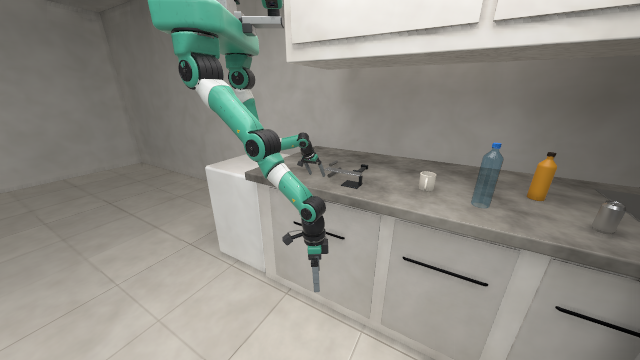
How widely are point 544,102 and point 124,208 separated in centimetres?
442.2

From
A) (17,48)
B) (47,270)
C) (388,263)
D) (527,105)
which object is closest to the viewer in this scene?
(388,263)

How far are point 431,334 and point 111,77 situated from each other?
6.05 metres

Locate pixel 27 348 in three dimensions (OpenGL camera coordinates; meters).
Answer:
(-1.735, -0.999, -1.364)

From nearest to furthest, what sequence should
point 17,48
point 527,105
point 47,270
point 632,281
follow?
point 632,281
point 527,105
point 47,270
point 17,48

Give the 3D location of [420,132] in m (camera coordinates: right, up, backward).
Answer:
(0.888, 0.420, -2.032)

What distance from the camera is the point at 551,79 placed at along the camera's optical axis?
5.032 ft

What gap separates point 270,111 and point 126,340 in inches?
92.64

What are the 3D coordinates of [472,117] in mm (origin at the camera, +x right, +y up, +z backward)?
(1202, 492, -1812)

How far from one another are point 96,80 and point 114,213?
2.88 m

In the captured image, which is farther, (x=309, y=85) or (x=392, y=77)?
(x=309, y=85)

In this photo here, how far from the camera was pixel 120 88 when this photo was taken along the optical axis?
4405mm

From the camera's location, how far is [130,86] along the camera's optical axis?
13.827 ft

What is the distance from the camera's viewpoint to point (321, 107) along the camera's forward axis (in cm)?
243.5

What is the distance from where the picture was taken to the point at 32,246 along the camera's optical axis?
2258mm

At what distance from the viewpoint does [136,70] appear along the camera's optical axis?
395.5 centimetres

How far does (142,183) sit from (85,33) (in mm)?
2726

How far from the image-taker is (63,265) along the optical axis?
2.01 meters

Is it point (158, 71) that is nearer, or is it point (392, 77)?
point (392, 77)

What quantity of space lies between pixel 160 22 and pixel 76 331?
197.2 centimetres

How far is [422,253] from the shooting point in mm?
1140

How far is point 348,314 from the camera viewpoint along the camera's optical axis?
1.55m

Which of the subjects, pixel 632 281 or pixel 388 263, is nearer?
pixel 632 281
